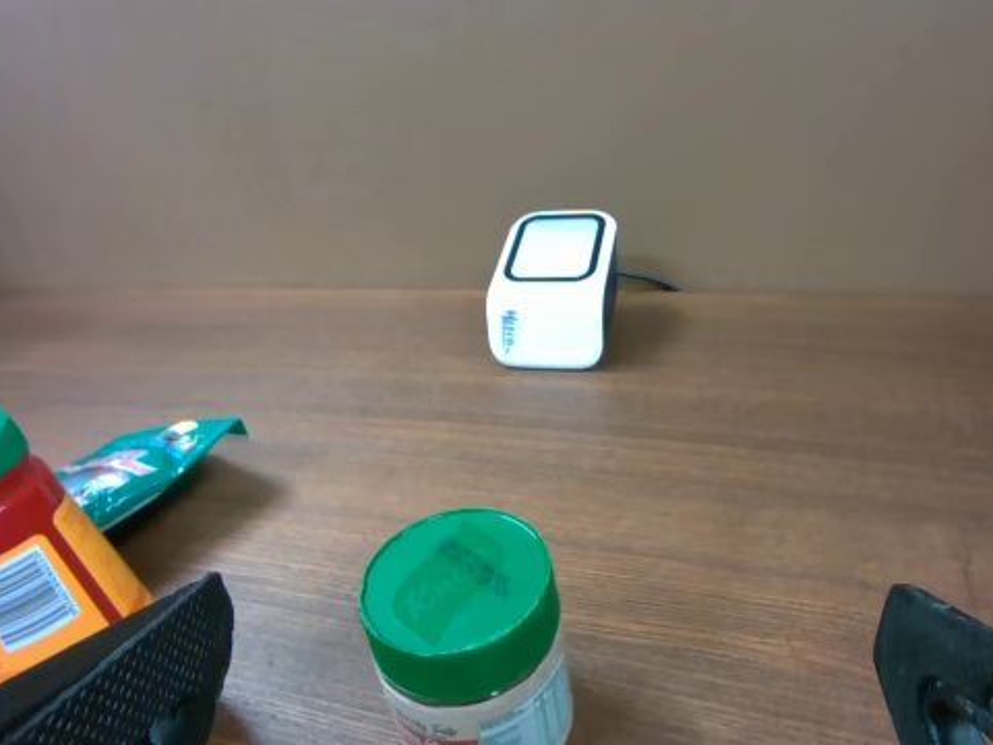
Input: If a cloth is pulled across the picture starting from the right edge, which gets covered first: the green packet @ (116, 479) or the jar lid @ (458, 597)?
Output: The jar lid.
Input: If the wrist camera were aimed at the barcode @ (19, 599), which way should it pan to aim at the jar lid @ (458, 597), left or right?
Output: Right.
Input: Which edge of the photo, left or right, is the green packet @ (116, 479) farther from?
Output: Right.
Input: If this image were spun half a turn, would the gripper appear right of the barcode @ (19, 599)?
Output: No.
